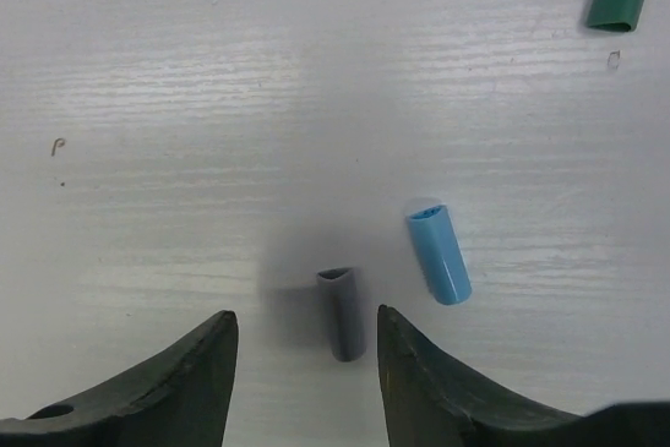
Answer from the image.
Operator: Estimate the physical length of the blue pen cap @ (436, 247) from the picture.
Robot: 0.032 m.
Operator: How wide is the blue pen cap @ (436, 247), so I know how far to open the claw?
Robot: 0.013 m.
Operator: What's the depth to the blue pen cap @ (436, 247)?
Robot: 0.155 m.
